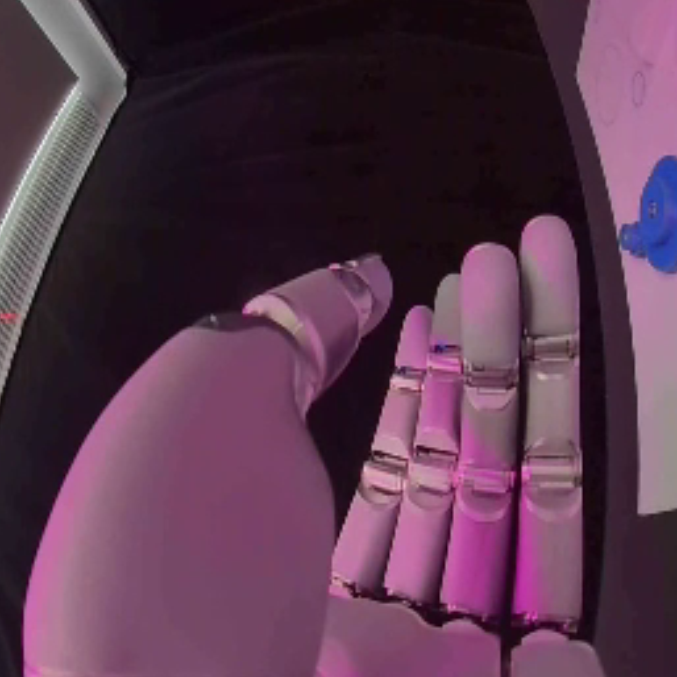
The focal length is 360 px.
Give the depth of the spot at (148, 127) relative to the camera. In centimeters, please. Depth: 124.4 centimeters.
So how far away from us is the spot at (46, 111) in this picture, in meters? It's roughly 1.121 meters from the lens.
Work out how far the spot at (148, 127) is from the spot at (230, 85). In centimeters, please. roughly 38.2 centimeters
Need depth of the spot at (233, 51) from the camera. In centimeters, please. Around 123.6 centimeters.
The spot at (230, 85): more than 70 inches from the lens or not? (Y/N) N
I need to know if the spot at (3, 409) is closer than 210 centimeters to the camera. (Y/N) Y
